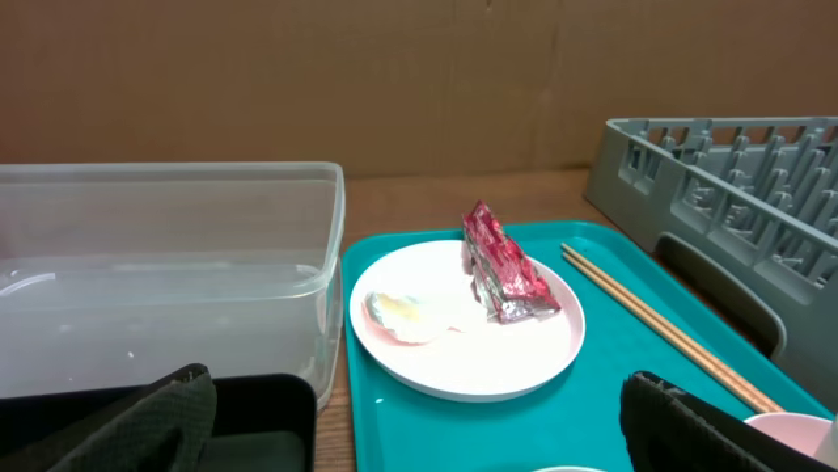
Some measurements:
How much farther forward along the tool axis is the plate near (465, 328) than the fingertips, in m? 0.206 meters forward.
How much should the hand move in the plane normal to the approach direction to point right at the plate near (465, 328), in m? Move 0.037 meters right and 0.145 meters down.
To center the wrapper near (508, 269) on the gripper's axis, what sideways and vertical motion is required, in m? Move 0.075 meters right and 0.110 meters down.
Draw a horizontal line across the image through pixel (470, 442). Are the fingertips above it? Yes.
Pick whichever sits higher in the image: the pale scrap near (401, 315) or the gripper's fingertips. In the image, the pale scrap near (401, 315) appears higher than the gripper's fingertips.
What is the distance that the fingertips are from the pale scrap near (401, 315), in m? It's 0.203 meters.
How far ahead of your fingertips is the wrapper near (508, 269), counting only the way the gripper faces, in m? Something like 0.241 meters.
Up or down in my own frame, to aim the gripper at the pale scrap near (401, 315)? Go down.
